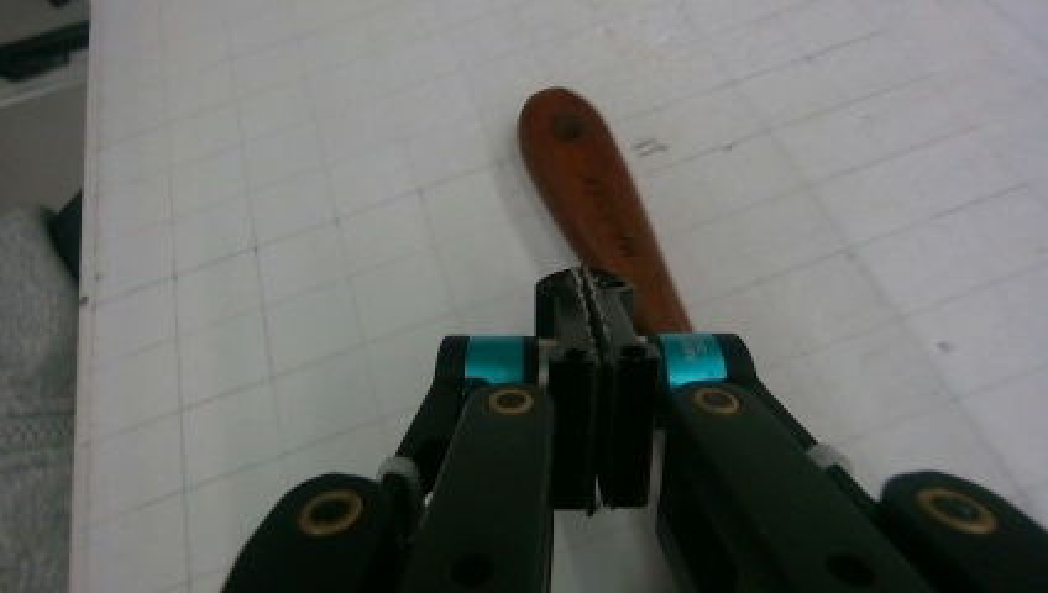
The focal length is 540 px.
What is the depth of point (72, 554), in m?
0.121
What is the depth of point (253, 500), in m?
0.121
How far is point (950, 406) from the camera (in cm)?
11.2
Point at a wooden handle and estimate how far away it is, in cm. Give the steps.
Location: (572, 159)
Edge pixels: (566, 235), (639, 198)
Size in the image = sqrt((639 - 566)^2 + (235 - 198)^2) = 82 px
Physical size: about 2.0 cm
Distance from the camera = focal length * physical size / size in the image = 540 * 2.0 / 82 = 13.2 cm
